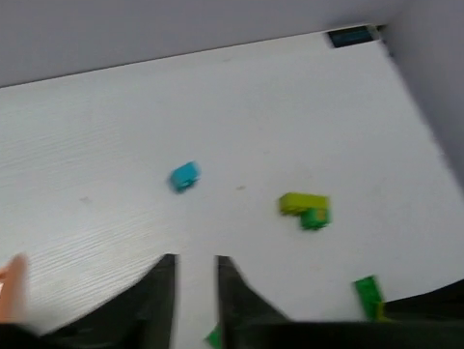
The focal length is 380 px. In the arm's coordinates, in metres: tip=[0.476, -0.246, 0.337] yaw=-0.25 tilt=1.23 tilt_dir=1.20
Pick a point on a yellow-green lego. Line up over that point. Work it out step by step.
Yellow-green lego: pixel (292, 203)
Where the gripper would land: (119, 319)
Gap right in the image: about 0.213 m
Gap up in the image: about 0.155 m
Image right, in the arm's axes = (cos(yaw), sin(yaw)) = (cos(-0.25), sin(-0.25)) = (0.969, -0.247)
Image up, in the arm's axes = (-sin(yaw), cos(yaw)) = (0.247, 0.969)
Move = gap right * image right + gap up * image up = 0.213 * (0.969, -0.247) + 0.155 * (0.247, 0.969) = (0.245, 0.098) m
Goal = tip + move = (0.476, -0.246) + (0.245, 0.098) = (0.721, -0.148) m
Length of the move = sqrt(0.245^2 + 0.098^2) = 0.264 m
Already lined up (within 0.02 m)? 0.264 >= 0.02, so no
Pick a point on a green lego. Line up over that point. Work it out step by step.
Green lego: pixel (314, 218)
Where the gripper would land: (119, 319)
Gap right in the image: about 0.246 m
Gap up in the image: about 0.138 m
Image right, in the arm's axes = (cos(yaw), sin(yaw)) = (cos(-0.25), sin(-0.25)) = (0.969, -0.247)
Image up, in the arm's axes = (-sin(yaw), cos(yaw)) = (0.247, 0.969)
Move = gap right * image right + gap up * image up = 0.246 * (0.969, -0.247) + 0.138 * (0.247, 0.969) = (0.272, 0.073) m
Goal = tip + move = (0.476, -0.246) + (0.272, 0.073) = (0.748, -0.173) m
Length of the move = sqrt(0.272^2 + 0.073^2) = 0.282 m
Already lined up (within 0.02 m)? 0.282 >= 0.02, so no
